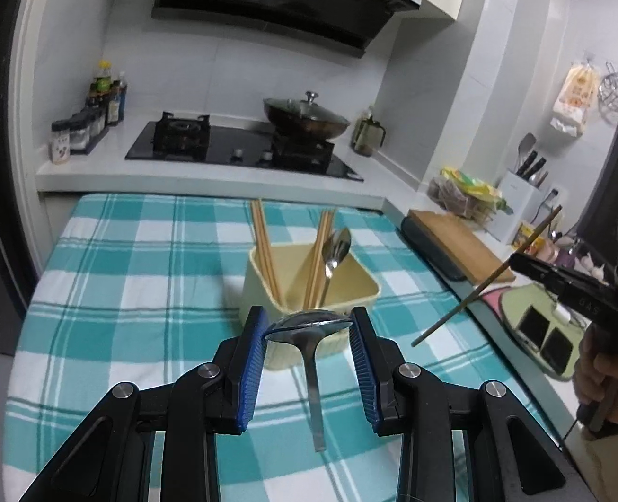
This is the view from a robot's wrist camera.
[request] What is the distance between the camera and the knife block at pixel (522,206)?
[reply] 0.831 metres
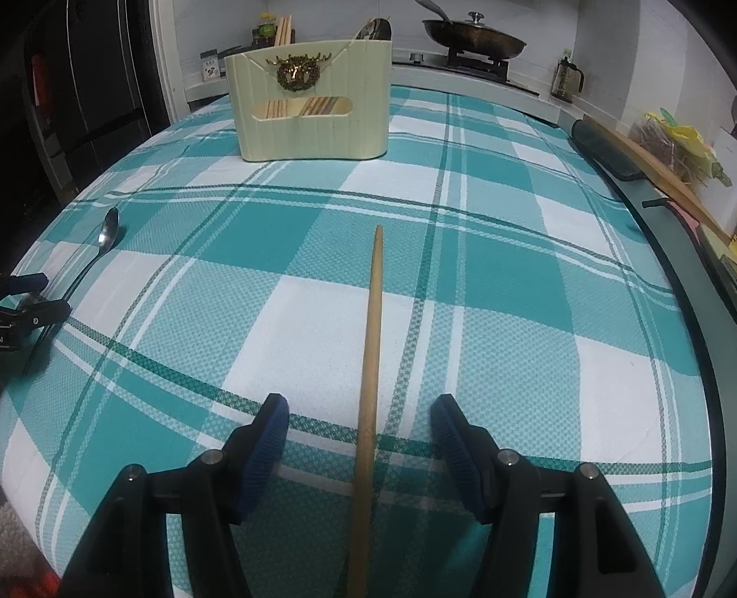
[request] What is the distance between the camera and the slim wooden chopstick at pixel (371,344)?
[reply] 0.140 metres
